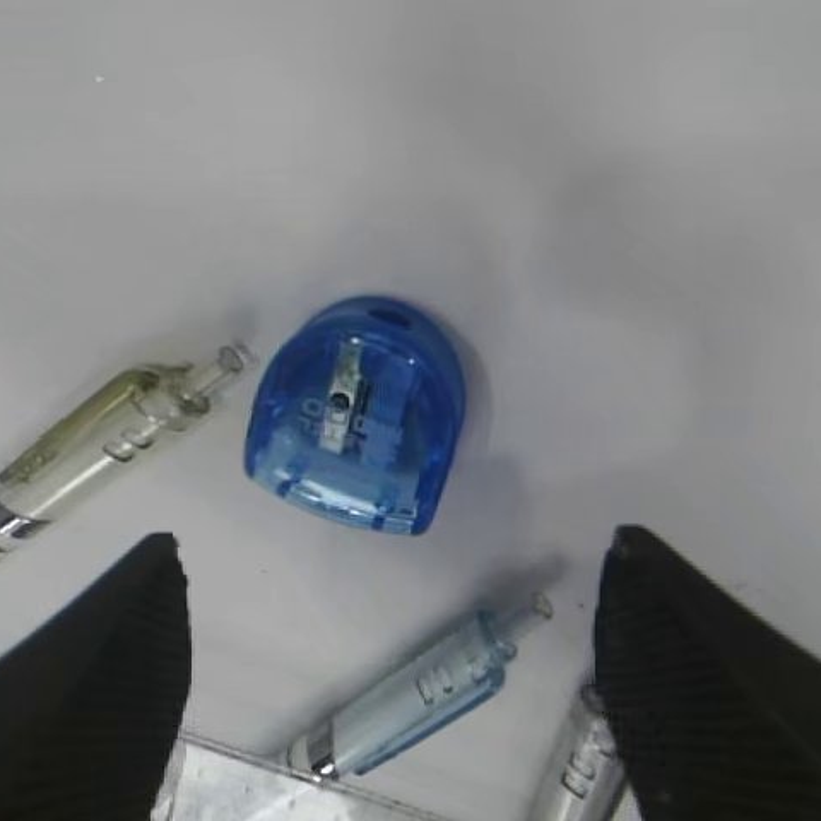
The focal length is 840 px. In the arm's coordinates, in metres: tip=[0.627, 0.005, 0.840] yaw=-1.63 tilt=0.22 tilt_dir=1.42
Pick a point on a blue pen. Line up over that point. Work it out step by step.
Blue pen: pixel (416, 691)
Spot straight below the gripper: (418, 460)
Error right in the picture ≈ 0.000 m
Error up in the picture ≈ -0.053 m
Picture right, in the arm's axes = (cos(yaw), sin(yaw)) = (cos(-1.63), sin(-1.63)) = (-0.059, -0.998)
Picture up, in the arm's axes = (-sin(yaw), cos(yaw)) = (0.998, -0.059)
Move = error right * picture right + error up * picture up = 0.000 * (-0.059, -0.998) + (-0.053) * (0.998, -0.059) = (-0.053, 0.003) m
Goal = tip + move = (0.627, 0.005) + (-0.053, 0.003) = (0.574, 0.008) m
Length of the move = sqrt((-0.053)^2 + 0.003^2) = 0.053 m
Lined up already (within 0.02 m)? 0.053 >= 0.02, so no
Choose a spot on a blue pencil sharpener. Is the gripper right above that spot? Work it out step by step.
Blue pencil sharpener: pixel (354, 418)
Spot straight below the gripper: (418, 460)
Error right in the picture ≈ -0.011 m
Error up in the picture ≈ 0.006 m
Picture right, in the arm's axes = (cos(yaw), sin(yaw)) = (cos(-1.63), sin(-1.63)) = (-0.059, -0.998)
Picture up, in the arm's axes = (-sin(yaw), cos(yaw)) = (0.998, -0.059)
Move = error right * picture right + error up * picture up = -0.011 * (-0.059, -0.998) + 0.006 * (0.998, -0.059) = (0.007, 0.011) m
Goal = tip + move = (0.627, 0.005) + (0.007, 0.011) = (0.634, 0.016) m
Length of the move = sqrt(0.007^2 + 0.011^2) = 0.013 m
Lined up (within 0.02 m)? 0.013 < 0.02, so yes
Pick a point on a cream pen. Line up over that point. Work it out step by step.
Cream pen: pixel (52, 496)
Spot straight below the gripper: (418, 460)
Error right in the picture ≈ -0.074 m
Error up in the picture ≈ -0.017 m
Picture right, in the arm's axes = (cos(yaw), sin(yaw)) = (cos(-1.63), sin(-1.63)) = (-0.059, -0.998)
Picture up, in the arm's axes = (-sin(yaw), cos(yaw)) = (0.998, -0.059)
Move = error right * picture right + error up * picture up = -0.074 * (-0.059, -0.998) + (-0.017) * (0.998, -0.059) = (-0.013, 0.075) m
Goal = tip + move = (0.627, 0.005) + (-0.013, 0.075) = (0.614, 0.080) m
Length of the move = sqrt((-0.013)^2 + 0.075^2) = 0.076 m
Lined up already (within 0.02 m)? 0.076 >= 0.02, so no
